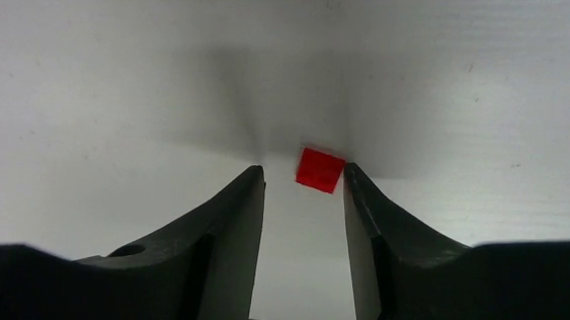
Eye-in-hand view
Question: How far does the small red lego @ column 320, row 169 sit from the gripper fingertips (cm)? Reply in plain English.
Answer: Measured from the fingertips, the small red lego @ column 320, row 169 is 0.6 centimeters away.

